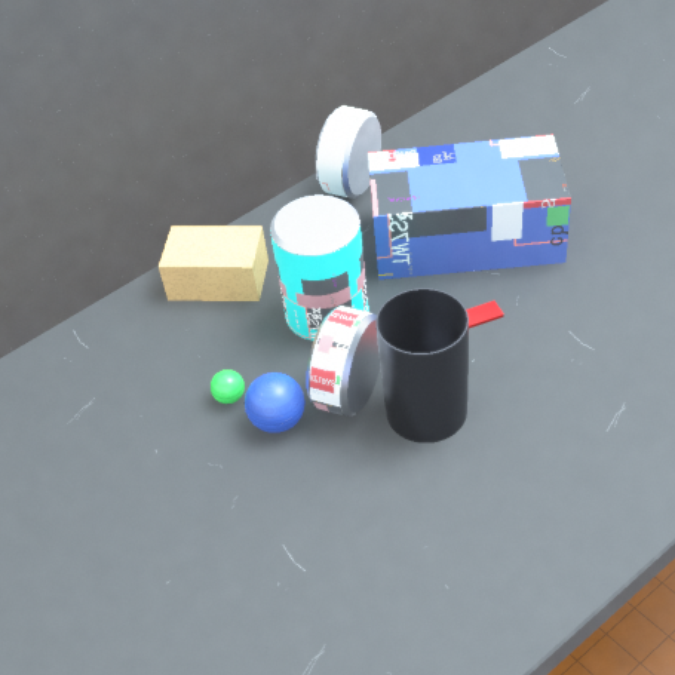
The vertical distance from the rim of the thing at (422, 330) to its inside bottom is 101 millimetres.
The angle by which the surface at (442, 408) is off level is 89 degrees.
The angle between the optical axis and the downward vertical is 44 degrees.
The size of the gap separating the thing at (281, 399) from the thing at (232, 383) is 14 millimetres.
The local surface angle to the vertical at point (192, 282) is 0 degrees.
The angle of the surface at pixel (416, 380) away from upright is 1 degree.
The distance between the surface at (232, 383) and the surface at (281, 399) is 59 millimetres.
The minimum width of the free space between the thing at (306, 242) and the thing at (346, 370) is 20 millimetres.
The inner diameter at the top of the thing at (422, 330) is 66 millimetres.
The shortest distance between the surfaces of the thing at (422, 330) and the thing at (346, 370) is 14 millimetres.
